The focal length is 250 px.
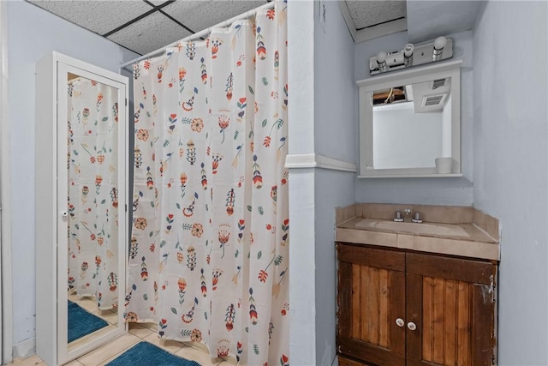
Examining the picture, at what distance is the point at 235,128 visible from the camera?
5.15 feet

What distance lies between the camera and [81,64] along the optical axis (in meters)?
1.72

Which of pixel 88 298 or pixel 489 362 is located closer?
pixel 489 362

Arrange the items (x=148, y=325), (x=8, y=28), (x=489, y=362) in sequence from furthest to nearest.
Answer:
(x=148, y=325)
(x=8, y=28)
(x=489, y=362)

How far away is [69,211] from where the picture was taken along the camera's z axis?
1.68m

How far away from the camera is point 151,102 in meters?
1.99

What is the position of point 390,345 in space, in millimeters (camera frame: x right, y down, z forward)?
(627, 873, 1332)

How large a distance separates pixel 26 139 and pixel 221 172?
1.35m

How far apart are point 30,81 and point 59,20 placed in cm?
53

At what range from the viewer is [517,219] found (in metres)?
0.90

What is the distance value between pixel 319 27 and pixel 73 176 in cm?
183

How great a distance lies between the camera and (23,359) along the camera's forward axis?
5.31 feet

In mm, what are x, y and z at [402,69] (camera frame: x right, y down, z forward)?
(919, -818, 1782)

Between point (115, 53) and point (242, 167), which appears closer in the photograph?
point (242, 167)

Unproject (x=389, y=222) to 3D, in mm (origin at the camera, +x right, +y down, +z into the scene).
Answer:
(802, 274, 1728)

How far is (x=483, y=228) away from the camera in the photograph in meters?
1.33

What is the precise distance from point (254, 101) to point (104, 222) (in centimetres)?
146

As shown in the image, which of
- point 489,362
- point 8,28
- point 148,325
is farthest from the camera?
point 148,325

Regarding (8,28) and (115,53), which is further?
(115,53)

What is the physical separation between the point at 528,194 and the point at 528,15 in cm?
58

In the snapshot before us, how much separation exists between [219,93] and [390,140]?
4.17ft

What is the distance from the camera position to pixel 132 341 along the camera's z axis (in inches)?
73.2

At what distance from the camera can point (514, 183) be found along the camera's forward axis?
928 mm
